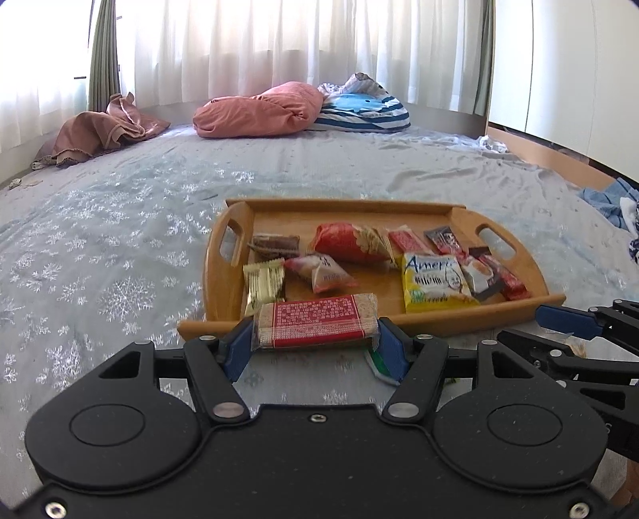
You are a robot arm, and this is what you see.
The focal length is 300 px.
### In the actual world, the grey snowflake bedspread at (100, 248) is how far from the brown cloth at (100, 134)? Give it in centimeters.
95.0 centimeters

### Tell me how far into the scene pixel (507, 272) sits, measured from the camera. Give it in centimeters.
28.6 centimeters

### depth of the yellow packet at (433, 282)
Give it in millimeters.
267 millimeters

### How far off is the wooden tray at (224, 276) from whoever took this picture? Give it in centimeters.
25.4 centimeters

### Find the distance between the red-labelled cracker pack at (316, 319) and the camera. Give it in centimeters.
14.8 centimeters

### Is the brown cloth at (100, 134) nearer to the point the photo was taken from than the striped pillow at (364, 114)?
Yes

